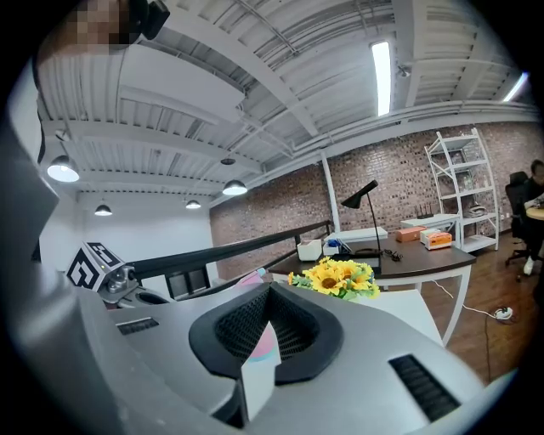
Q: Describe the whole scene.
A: This is a wide, fisheye view of an indoor workspace with a white beamed ceiling and hanging lamps. A large grey device fills the foreground, with yellow artificial-looking flowers and a dark-topped desk behind it. Off to the right are a white shelf and a person sitting near the edge of the view.
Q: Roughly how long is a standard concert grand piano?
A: About 2.7 metres (9 feet)
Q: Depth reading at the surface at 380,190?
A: 199 cm
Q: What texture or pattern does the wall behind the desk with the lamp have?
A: Exposed brick
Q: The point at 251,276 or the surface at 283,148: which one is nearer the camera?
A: the point at 251,276
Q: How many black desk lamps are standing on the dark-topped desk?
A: There is one black desk lamp on the desk.
